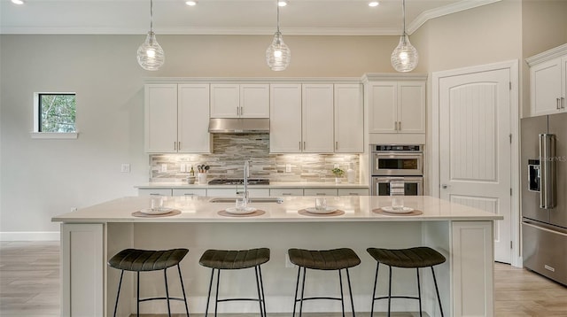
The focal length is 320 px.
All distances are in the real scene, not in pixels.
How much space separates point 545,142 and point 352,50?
2.75 meters

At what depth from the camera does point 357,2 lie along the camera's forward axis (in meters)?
4.01

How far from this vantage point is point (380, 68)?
16.1ft

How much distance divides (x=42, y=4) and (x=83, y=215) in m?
3.49

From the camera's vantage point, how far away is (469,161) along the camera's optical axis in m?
3.96

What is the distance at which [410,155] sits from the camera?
4293 millimetres

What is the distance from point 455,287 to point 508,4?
11.3ft

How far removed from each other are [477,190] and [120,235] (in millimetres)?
3890

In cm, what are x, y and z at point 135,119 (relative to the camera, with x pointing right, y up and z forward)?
(-223, 60, 484)

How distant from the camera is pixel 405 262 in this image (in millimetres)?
2055

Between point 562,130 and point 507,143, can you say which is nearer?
point 562,130

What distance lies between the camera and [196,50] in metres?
4.87

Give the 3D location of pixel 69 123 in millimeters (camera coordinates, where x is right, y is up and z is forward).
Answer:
(-3268, 534, 4898)

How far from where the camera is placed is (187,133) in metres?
4.54

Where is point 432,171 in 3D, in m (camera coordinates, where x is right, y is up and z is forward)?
(1.96, -0.17, 4.22)

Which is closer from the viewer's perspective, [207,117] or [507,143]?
[507,143]

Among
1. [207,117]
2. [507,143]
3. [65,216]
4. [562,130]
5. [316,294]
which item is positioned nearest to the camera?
[65,216]

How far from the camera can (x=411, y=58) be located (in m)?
2.77

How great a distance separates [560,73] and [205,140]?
13.7 feet

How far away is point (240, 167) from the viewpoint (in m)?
4.89

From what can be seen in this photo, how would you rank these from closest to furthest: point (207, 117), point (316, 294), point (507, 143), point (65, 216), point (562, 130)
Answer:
point (65, 216), point (316, 294), point (562, 130), point (507, 143), point (207, 117)

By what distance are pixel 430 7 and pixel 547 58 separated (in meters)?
1.46

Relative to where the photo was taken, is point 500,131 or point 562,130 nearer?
point 562,130
